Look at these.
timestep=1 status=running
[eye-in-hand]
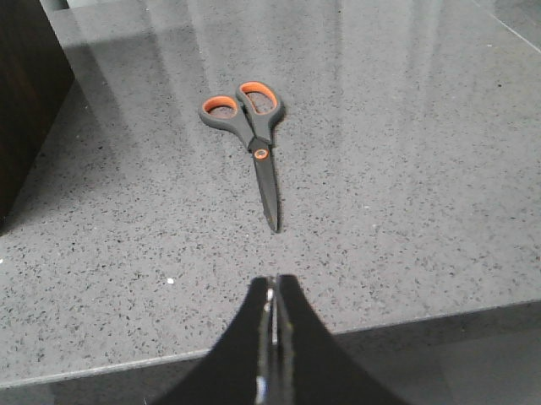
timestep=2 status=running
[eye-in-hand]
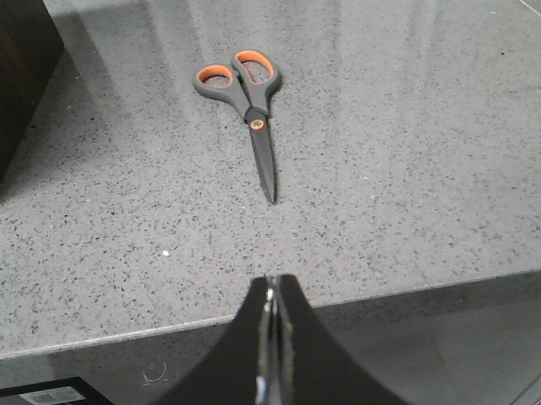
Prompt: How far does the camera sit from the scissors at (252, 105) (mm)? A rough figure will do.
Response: 353

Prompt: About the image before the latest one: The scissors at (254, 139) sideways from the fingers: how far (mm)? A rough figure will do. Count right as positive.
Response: -13

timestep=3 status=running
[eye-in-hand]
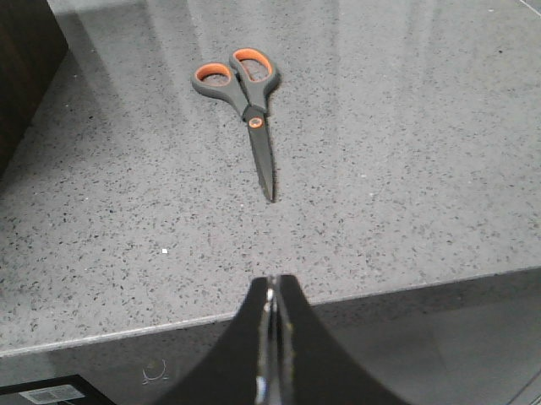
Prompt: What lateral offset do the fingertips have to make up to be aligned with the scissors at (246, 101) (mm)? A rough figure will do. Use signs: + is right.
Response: -20

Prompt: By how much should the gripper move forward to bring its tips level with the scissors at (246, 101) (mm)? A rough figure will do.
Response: 261

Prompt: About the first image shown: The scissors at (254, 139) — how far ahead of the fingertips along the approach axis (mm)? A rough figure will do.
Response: 256

